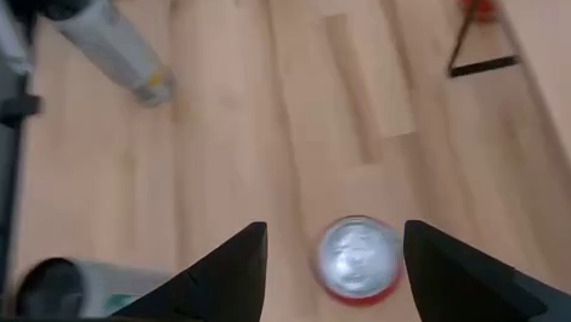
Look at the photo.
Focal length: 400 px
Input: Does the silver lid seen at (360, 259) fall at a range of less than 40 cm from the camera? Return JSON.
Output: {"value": true}
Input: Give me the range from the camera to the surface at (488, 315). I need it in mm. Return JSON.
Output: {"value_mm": 65}
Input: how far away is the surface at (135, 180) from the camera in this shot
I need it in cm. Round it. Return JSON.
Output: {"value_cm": 46}
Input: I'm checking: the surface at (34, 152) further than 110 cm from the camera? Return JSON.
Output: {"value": false}
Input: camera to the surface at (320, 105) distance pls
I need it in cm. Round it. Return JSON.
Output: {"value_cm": 45}
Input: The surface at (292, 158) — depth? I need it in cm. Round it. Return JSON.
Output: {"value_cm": 43}
